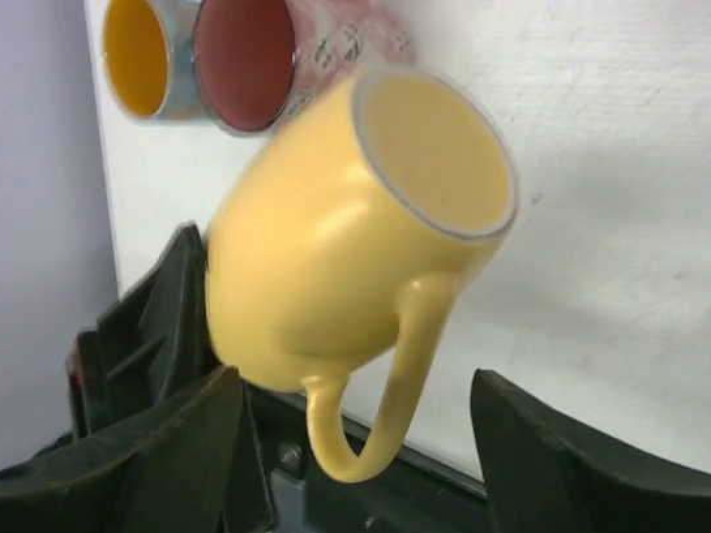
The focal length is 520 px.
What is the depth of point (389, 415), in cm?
15.8
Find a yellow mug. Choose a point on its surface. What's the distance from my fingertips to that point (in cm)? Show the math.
Where the fingertips would meet: at (355, 375), depth ~ 14.9 cm
Yellow mug: at (348, 240), depth ~ 13.4 cm
Forward = object depth - fingertip depth = 13.4 - 14.9 = -1.5 cm
Right of the fingertips ~ -0.1 cm
Down from the fingertips ~ -3.7 cm
Straight-line distance = sqrt(forward**2 + right**2 + down**2) = sqrt((-1.5)**2 + (-0.1)**2 + (-3.7)**2) = 4.0 cm
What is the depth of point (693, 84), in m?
0.257
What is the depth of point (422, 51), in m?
0.340
